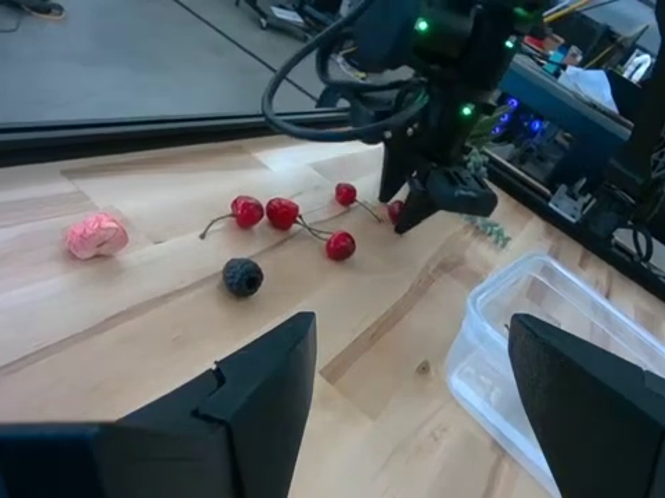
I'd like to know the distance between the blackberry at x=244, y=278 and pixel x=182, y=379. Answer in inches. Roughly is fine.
3
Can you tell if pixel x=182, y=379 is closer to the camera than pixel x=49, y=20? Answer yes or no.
Yes
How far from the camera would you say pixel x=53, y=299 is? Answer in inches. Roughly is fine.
10
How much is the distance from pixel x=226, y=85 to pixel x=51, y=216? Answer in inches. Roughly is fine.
90
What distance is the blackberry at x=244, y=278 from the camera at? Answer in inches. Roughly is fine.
11
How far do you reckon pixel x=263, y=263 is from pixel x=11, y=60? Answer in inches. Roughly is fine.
79
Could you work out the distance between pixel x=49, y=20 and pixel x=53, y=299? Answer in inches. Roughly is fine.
98
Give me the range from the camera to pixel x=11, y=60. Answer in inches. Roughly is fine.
71
